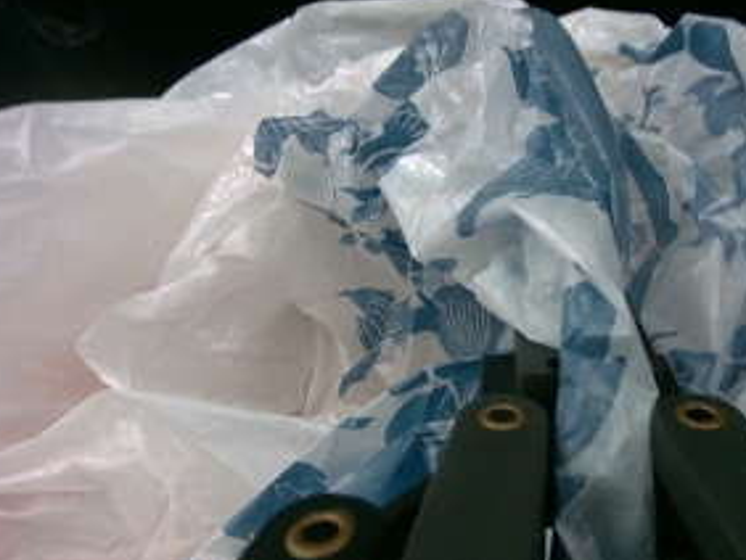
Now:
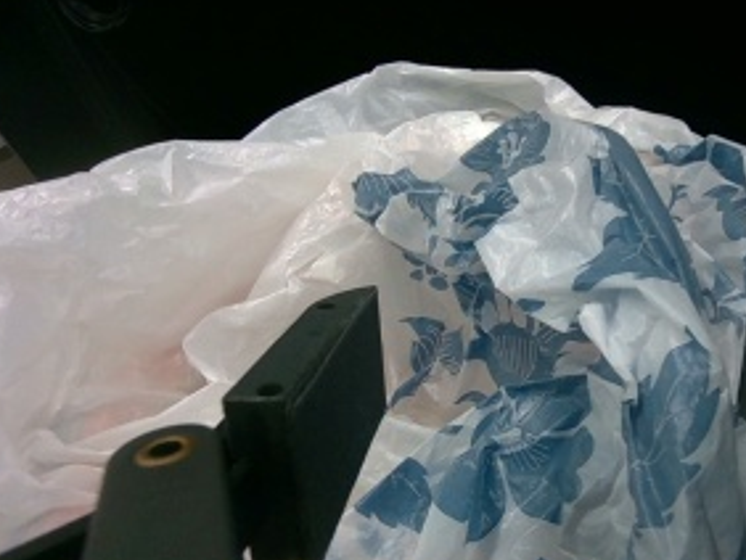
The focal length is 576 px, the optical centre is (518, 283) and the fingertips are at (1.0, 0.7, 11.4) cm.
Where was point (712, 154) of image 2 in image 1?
[691, 41]
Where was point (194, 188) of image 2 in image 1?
[65, 159]
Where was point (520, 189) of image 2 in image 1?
[428, 108]
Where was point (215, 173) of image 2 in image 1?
[91, 139]
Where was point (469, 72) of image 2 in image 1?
[402, 0]
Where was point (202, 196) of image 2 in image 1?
[71, 167]
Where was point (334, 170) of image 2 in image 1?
[248, 126]
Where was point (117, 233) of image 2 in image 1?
out of view
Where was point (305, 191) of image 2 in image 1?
[218, 155]
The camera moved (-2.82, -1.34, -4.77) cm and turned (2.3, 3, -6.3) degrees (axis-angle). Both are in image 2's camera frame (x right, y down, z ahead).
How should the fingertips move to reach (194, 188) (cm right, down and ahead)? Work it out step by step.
In image 1: (65, 159)
Lens distortion: small
Corrected for the turn = (65, 159) rotated by (-2.3, -3, 6.3) degrees = (35, 126)
Shift in x = 35 - 194 = -159 px
Pixels from centre = 35 - 518 = -483 px
Depth = (focal length * move right - pixels from centre * move ahead) / shift = (576 * (-2.82) - (-483) * (-4.77)) / (-159) = (-1624.32 - 2303.91) / (-159) = -3928.23 / (-159) = 24.7 cm
Right of the camera = (x - centre x) * depth / focal length = (194 - 518) * 24.7 / 576 = -13.9 cm
Down from the camera = (y - centre y) * depth / focal length = (188 - 283) * 24.7 / 576 = -4.1 cm
Offset = (right, down, depth) - fingertips = (-13.9, -4.1, 24.7) - (1.0, 0.7, 11.4) = (-14.9, -4.8, 13.3) cm
Would the fingertips close on that exact spot? no
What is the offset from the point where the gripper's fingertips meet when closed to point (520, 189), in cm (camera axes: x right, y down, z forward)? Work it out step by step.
In image 1: (428, 108)
Lens distortion: small
Corrected for the turn = (428, 108) rotated by (-2.3, -3, 6.3) degrees = (417, 121)
Shift in x = 417 - 520 = -103 px
Pixels from centre = 417 - 518 = -101 px
Depth = (focal length * move right - pixels from centre * move ahead) / shift = (576 * (-2.82) - (-101) * (-4.77)) / (-103) = (-1624.32 - 481.77) / (-103) = -2106.09 / (-103) = 20.4 cm
Right of the camera = (x - centre x) * depth / focal length = (520 - 518) * 20.4 / 576 = 0.1 cm
Down from the camera = (y - centre y) * depth / focal length = (189 - 283) * 20.4 / 576 = -3.3 cm
Offset = (right, down, depth) - fingertips = (0.1, -3.3, 20.4) - (1.0, 0.7, 11.4) = (-0.9, -4.0, 9.0) cm
Would the fingertips close on that exact spot? no
